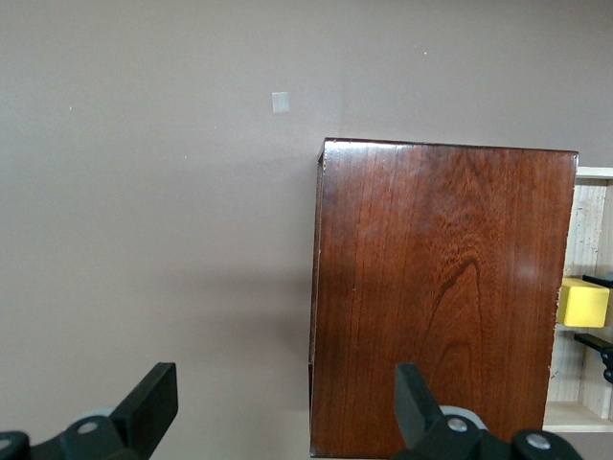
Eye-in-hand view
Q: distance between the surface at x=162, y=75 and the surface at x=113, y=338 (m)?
Roughly 0.420m
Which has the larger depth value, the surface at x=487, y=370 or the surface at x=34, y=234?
The surface at x=34, y=234
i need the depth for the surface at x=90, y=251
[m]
Roughly 0.578m
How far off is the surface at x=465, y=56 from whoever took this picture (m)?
Roughly 0.556m
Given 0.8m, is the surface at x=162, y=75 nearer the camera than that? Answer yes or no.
Yes
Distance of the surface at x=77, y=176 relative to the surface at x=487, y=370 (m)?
Roughly 0.618m
